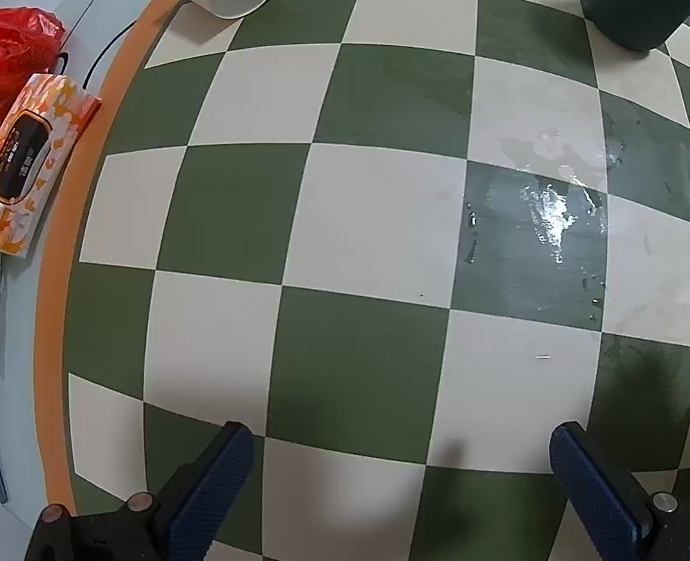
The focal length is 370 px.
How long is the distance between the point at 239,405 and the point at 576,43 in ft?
1.02

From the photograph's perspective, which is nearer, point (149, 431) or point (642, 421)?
point (642, 421)

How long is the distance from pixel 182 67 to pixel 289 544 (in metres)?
0.32

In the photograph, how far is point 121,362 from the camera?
0.630 ft

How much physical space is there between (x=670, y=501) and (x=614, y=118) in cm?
21.4

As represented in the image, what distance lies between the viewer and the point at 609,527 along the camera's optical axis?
0.174 ft

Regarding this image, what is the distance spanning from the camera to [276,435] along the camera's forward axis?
171 mm

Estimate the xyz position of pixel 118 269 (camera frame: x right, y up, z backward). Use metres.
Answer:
(-0.145, 0.011, -0.200)

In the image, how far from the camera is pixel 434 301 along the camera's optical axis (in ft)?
0.55

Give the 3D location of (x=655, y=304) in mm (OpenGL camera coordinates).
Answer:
(169, -9, -147)

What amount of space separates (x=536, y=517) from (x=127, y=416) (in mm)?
245

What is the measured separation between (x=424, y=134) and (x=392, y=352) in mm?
114

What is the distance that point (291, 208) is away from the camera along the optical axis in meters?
0.18

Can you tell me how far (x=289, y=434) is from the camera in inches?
6.68

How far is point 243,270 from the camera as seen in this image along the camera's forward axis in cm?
18.5

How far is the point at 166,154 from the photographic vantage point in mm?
205

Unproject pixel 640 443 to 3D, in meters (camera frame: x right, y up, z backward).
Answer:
(0.161, -0.088, -0.137)

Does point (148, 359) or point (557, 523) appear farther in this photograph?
point (148, 359)

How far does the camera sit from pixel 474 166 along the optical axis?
17.3cm

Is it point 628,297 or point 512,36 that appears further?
point 512,36

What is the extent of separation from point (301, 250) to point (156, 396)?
0.392 feet
